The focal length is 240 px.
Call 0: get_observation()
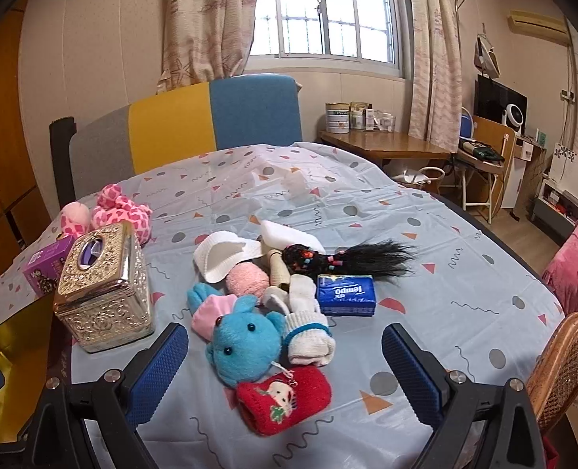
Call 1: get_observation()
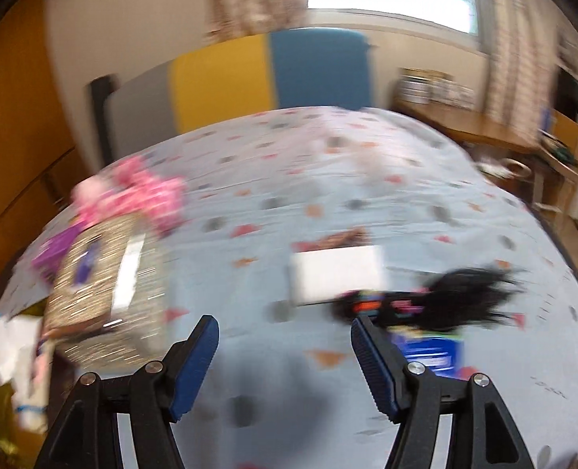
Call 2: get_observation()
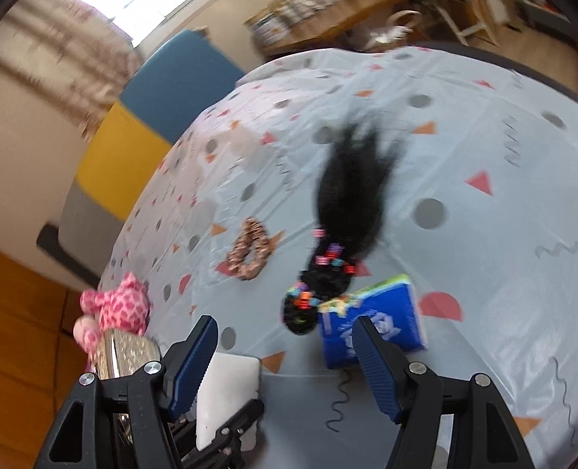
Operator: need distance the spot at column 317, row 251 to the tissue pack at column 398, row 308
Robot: 0.079 m
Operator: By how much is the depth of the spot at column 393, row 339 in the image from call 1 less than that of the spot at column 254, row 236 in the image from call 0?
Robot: 0.259 m
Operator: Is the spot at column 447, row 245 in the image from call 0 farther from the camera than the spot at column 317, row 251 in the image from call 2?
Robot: yes
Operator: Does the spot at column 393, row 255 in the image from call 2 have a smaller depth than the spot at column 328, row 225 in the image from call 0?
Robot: yes
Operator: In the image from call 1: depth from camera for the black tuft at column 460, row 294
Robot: 0.190 m
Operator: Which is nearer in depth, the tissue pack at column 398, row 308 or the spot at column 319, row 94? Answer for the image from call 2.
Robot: the tissue pack at column 398, row 308
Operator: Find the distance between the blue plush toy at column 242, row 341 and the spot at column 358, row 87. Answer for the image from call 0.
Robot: 1.531 m
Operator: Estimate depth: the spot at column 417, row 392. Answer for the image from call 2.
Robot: 0.058 m
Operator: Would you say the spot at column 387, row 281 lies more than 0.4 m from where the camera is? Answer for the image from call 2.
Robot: no
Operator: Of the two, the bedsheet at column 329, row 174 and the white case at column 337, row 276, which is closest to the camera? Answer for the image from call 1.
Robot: the white case
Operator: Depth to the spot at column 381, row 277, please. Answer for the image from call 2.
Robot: 0.191 m
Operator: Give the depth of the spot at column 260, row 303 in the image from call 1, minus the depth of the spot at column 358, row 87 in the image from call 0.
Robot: -0.991 m
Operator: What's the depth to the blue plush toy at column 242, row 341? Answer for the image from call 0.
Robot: 0.204 m
